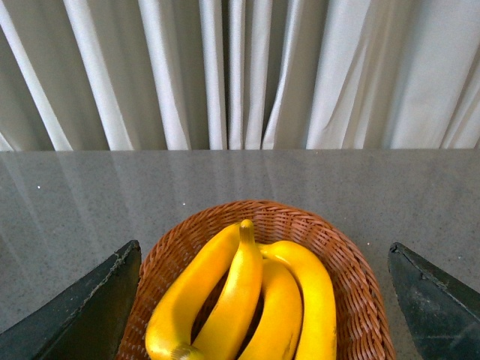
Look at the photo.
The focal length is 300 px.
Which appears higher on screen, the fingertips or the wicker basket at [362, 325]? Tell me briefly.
The fingertips are higher in the shot.

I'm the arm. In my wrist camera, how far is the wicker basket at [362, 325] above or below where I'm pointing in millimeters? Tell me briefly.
Looks like 173 mm down.

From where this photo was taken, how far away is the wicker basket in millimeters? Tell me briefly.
Close to 264 mm.

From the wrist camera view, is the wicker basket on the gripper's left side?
No

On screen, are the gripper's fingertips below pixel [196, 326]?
No.

